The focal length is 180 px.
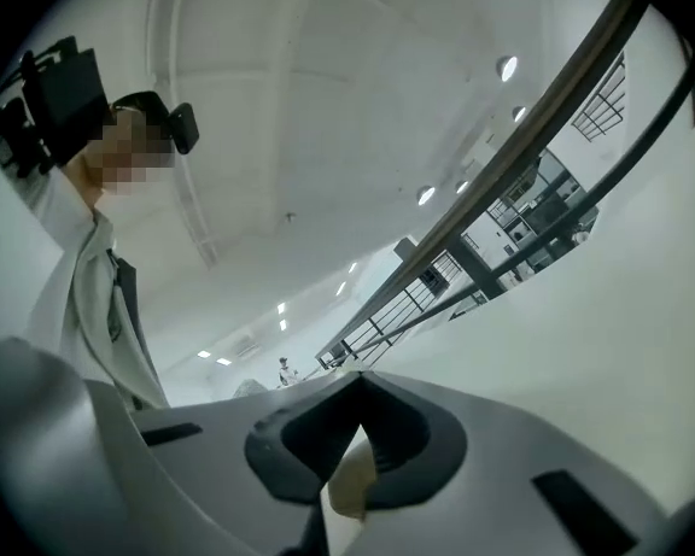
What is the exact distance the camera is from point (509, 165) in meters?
0.314

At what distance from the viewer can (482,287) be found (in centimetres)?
51.1

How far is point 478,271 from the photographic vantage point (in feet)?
1.657

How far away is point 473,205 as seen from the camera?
43.2cm

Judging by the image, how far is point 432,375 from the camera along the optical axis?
0.341m

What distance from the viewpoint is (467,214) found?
1.502 ft

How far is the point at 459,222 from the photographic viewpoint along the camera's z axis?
48.7 centimetres

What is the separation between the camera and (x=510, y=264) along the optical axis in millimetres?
430

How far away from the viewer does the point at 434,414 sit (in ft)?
0.185
